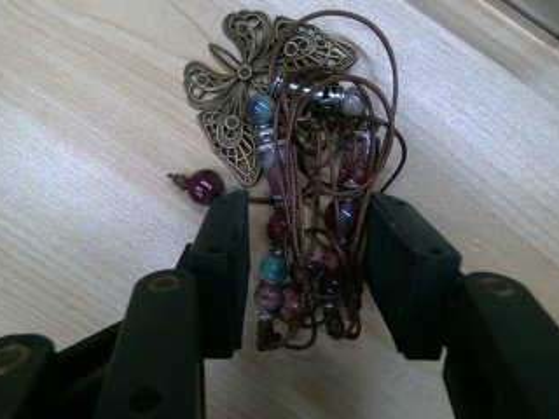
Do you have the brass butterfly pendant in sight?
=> Yes.
